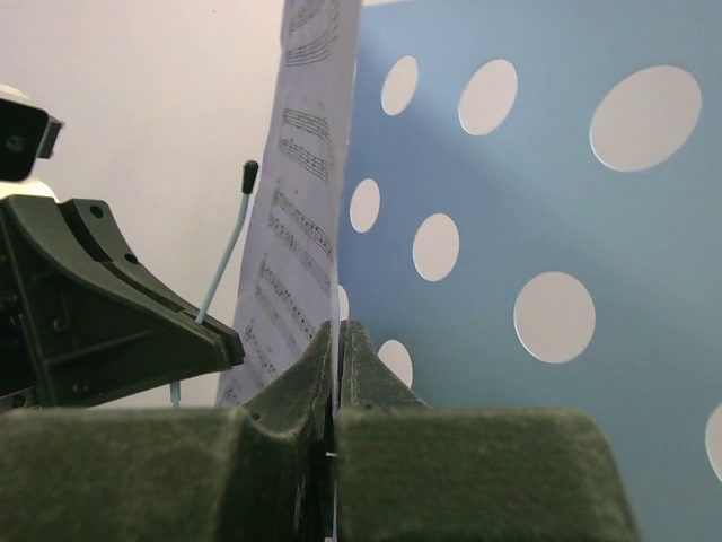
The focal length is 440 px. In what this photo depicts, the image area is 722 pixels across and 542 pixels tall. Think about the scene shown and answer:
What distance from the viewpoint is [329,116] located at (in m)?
0.15

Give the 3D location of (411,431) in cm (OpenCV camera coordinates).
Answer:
(0.3, 1.1, 3.2)

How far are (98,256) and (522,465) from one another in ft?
0.77

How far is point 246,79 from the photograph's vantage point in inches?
23.72

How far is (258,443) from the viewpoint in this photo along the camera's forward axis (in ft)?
0.13

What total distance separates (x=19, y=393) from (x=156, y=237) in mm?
485

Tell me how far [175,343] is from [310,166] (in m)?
0.10

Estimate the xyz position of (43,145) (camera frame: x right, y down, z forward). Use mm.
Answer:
(-170, -68, 231)

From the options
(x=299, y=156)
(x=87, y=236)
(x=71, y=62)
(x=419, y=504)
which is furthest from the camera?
(x=71, y=62)

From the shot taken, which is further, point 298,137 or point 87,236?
point 87,236

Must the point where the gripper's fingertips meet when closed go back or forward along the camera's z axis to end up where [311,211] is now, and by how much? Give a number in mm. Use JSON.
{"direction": "forward", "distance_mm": 19}

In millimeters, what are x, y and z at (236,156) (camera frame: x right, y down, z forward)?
(-183, -168, 629)

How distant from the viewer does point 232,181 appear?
0.64m

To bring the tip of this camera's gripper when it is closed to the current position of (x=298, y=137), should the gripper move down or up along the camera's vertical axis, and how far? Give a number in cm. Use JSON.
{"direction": "up", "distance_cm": 7.6}

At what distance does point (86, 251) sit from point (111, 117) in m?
0.46

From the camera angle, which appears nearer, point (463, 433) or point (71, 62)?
point (463, 433)

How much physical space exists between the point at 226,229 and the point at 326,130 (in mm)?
549

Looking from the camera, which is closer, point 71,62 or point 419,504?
point 419,504

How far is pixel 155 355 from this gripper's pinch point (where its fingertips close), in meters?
0.10

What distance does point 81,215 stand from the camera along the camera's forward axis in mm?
220

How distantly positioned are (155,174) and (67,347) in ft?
1.55

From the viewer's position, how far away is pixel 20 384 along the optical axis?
0.20 meters

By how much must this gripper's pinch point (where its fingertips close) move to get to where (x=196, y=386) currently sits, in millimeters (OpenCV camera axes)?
(-265, 162, 563)

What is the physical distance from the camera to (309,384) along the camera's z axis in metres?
0.09

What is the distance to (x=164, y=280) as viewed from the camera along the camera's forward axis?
667mm

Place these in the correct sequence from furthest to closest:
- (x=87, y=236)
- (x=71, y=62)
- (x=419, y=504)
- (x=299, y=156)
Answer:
(x=71, y=62), (x=87, y=236), (x=299, y=156), (x=419, y=504)

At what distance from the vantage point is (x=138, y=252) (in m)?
0.64
